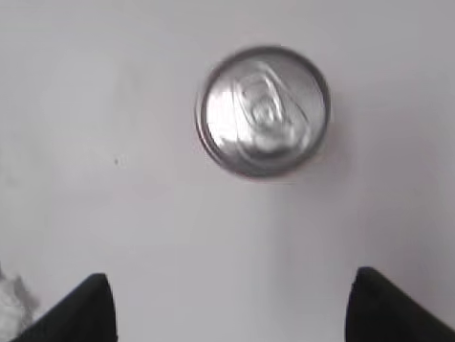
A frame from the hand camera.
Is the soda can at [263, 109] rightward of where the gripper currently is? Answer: yes
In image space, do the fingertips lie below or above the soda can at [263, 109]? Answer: below
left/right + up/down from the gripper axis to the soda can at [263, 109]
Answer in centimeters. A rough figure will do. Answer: 1cm right and 3cm up
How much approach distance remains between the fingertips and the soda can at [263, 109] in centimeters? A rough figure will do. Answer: about 9cm
